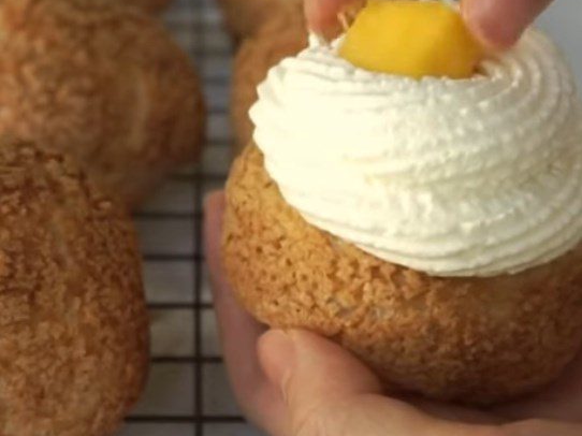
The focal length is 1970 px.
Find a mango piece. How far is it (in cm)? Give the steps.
Position in the image: (411, 39)
Edges: (346, 32), (480, 47)
Span in the image = sqrt((480 - 346)**2 + (47 - 32)**2) = 135 px
True span ~ 2.5 cm
Distance from the camera = focal length * true span / span in the image = 1970 * 2.5 / 135 = 36.5 cm
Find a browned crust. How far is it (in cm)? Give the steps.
Position in the image: (410, 301)
Edges: (223, 249), (581, 343)
Span in the image = sqrt((581 - 223)**2 + (343 - 249)**2) = 370 px
True span ~ 7.1 cm
Distance from the camera = focal length * true span / span in the image = 1970 * 7.1 / 370 = 37.8 cm
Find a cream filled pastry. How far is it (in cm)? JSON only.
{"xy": [427, 208], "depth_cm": 36.2}
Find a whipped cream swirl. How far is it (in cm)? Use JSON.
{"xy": [437, 158], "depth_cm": 36.0}
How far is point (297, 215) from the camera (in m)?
0.38
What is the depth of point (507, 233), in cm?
36.6
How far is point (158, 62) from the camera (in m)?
0.47
